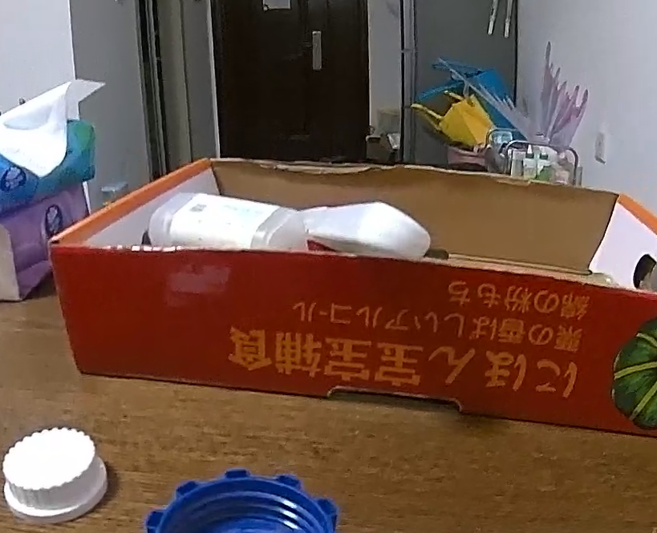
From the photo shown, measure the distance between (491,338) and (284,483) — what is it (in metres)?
0.12

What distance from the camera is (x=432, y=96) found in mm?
2652

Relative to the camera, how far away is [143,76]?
3334 mm

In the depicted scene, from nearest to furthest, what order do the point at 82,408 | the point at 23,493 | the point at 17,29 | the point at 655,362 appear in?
the point at 23,493
the point at 655,362
the point at 82,408
the point at 17,29

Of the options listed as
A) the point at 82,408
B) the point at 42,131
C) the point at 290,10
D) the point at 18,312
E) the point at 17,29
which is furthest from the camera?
the point at 290,10

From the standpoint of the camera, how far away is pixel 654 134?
130.4 centimetres

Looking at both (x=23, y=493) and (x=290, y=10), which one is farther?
(x=290, y=10)

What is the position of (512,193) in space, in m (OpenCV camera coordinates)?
(0.140, -0.060, 0.443)

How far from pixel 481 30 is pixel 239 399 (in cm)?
289.1

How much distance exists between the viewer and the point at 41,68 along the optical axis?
95.79 inches

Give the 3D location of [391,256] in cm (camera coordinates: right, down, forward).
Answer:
(2.2, -0.4, 21.3)

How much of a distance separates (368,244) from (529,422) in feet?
0.37

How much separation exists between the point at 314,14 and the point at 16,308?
14.718 feet

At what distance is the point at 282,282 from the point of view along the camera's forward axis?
24.6 centimetres

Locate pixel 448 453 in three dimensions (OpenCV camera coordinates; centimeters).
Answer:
(5.0, 7.4, 23.3)

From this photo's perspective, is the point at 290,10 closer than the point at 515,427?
No

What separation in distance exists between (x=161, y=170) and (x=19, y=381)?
3.61 m

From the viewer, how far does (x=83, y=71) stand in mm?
2557

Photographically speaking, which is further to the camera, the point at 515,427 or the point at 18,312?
the point at 18,312

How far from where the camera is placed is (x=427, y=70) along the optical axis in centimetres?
284.0

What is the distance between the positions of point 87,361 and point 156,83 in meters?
3.65

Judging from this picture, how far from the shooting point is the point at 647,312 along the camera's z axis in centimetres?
22.5

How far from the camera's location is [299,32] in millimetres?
4425
